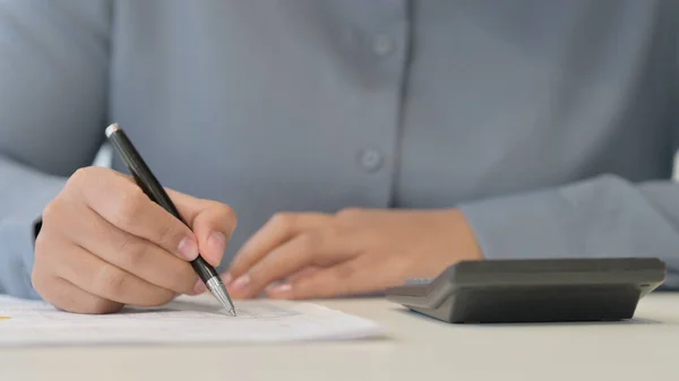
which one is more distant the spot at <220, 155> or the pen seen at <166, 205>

spot at <220, 155>

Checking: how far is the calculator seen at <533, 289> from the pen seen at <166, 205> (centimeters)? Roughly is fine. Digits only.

21

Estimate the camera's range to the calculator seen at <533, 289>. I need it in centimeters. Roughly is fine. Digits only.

61

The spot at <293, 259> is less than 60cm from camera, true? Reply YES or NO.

NO

